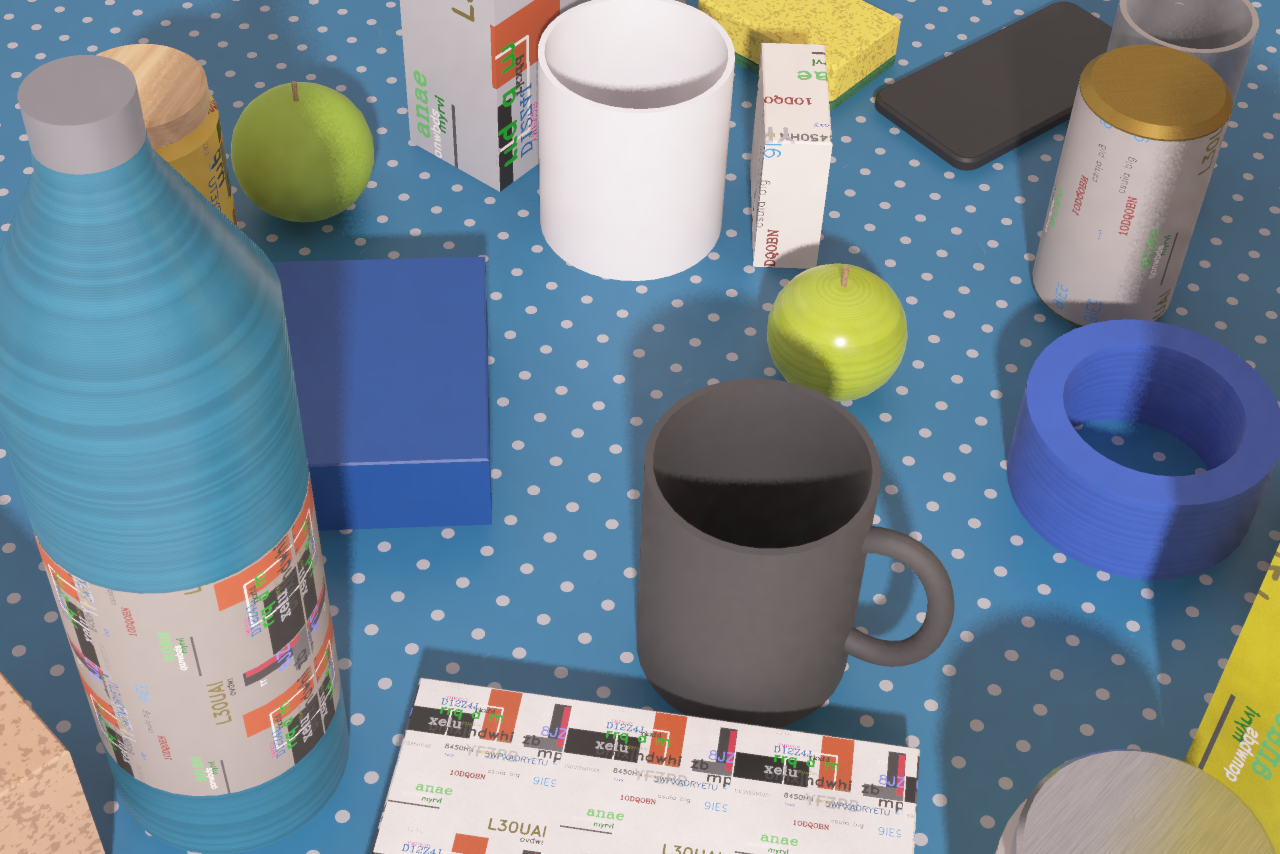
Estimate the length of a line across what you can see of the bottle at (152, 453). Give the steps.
Real size ≈ 8.4 cm
Opposite edges: (15, 475), (302, 431)
Size in the image = √((302 − 15)² + (475 − 431)²) = 290 px
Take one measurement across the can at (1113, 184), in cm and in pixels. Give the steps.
Real size ≈ 6.4 cm
Opposite edges: (1057, 170), (1200, 206)
Size in the image = √((1200 − 1057)² + (206 − 170)²) = 147 px
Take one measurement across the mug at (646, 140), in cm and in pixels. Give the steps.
Real size ≈ 8.7 cm
Opposite edges: (539, 140), (727, 140)
Size in the image = 727 − 539 = 188 px
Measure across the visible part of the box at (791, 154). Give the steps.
Real size ≈ 10.6 cm
Opposite edges: (781, 267), (801, 44)
Size in the image = √((801 − 781)² + (267 − 44)²) = 224 px
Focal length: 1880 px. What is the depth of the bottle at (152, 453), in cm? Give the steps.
Depth = focal length × real size / size in the image = 1880 × 8.4 / 290 = 54.5 cm
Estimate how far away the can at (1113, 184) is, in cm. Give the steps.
Depth = focal length × real size / size in the image = 1880 × 6.4 / 147 = 81.9 cm
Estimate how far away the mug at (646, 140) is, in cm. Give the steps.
Depth = focal length × real size / size in the image = 1880 × 8.7 / 188 = 87.0 cm
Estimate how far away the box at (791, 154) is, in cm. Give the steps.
Depth = focal length × real size / size in the image = 1880 × 10.6 / 224 = 89.0 cm
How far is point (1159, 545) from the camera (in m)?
0.77
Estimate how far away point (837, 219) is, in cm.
93.6
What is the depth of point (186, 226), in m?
0.51
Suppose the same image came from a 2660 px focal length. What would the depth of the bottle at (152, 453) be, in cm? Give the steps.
Depth = focal length × real size / size in the image = 2660 × 8.4 / 290 = 77.0 cm
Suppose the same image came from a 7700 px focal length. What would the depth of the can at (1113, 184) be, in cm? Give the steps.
Depth = focal length × real size / size in the image = 7700 × 6.4 / 147 = 335.2 cm
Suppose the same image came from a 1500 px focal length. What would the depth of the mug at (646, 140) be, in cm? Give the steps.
Depth = focal length × real size / size in the image = 1500 × 8.7 / 188 = 69.4 cm
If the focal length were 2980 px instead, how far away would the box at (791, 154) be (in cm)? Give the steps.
Depth = focal length × real size / size in the image = 2980 × 10.6 / 224 = 141.0 cm
